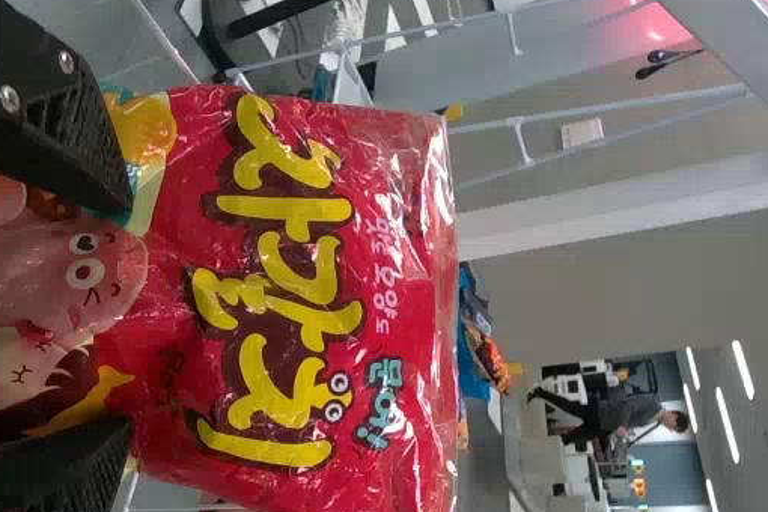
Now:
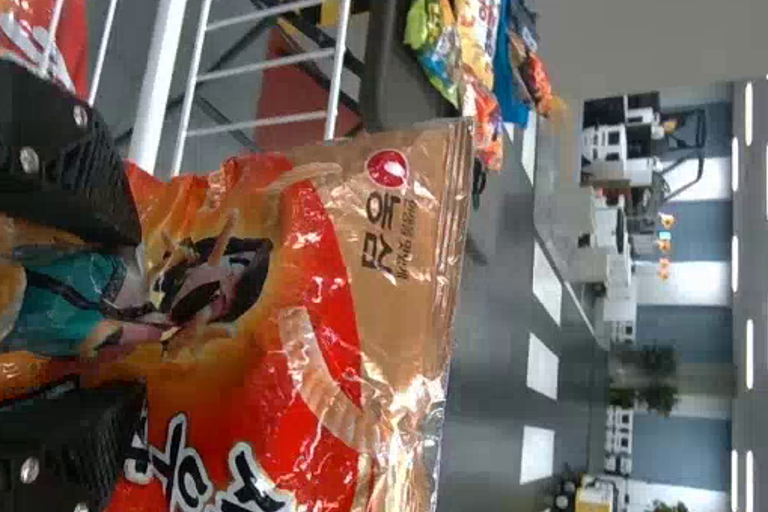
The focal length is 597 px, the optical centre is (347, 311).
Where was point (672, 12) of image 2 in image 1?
[606, 295]
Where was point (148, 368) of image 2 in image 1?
moved
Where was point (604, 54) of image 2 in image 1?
[553, 328]
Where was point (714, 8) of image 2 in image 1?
[642, 292]
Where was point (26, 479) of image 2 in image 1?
on the gripper
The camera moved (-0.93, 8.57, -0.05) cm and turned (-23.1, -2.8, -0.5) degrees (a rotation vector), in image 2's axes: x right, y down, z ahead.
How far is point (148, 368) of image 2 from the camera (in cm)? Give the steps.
Match in image 1: it moved, so can't triangulate
Depth ~ 16.5 cm
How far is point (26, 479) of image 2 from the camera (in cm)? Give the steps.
Match in image 1: it moves with the camera, so can't triangulate
Depth ~ 12.0 cm
